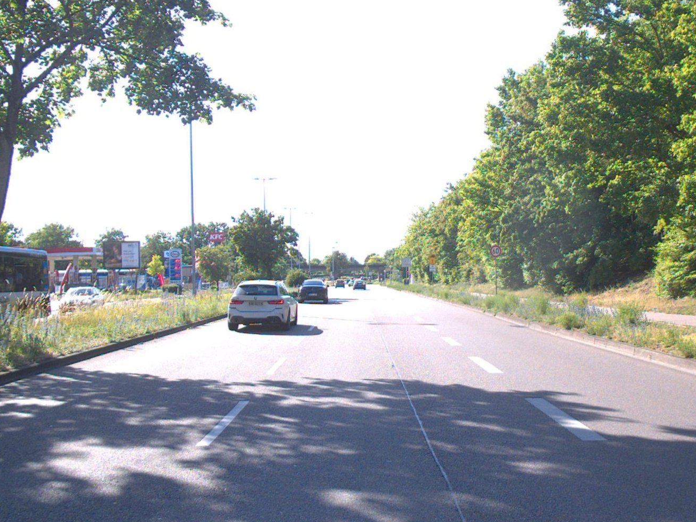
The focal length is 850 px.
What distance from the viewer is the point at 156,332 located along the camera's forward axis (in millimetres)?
22842

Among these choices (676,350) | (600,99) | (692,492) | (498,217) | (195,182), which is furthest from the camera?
(498,217)

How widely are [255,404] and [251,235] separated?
5663cm

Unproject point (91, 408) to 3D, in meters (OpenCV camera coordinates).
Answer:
(-3.05, 1.68, 10.47)

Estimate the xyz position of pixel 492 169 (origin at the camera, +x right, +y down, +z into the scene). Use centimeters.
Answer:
(870, -527, 5097)

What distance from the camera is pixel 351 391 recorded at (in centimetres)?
1179

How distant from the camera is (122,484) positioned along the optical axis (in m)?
6.57

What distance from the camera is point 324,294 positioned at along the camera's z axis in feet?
174

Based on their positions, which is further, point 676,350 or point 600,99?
point 600,99

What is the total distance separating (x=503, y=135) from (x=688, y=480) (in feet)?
148

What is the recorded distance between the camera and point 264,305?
2450 cm

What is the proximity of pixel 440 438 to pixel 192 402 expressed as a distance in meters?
3.92

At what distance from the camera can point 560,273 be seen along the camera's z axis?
145 feet

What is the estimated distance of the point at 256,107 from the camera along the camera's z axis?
62.4 feet

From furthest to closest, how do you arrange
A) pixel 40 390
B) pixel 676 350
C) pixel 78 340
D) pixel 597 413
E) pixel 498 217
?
1. pixel 498 217
2. pixel 78 340
3. pixel 676 350
4. pixel 40 390
5. pixel 597 413

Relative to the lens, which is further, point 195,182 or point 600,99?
point 195,182

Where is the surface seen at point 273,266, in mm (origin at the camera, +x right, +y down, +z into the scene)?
(-6147, 449, 71511)

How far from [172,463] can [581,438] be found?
379 centimetres

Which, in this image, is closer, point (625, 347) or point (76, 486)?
point (76, 486)

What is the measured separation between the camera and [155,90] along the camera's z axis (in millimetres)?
20829

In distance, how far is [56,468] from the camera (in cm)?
721

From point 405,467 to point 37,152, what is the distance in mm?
14132

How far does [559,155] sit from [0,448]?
20.0m
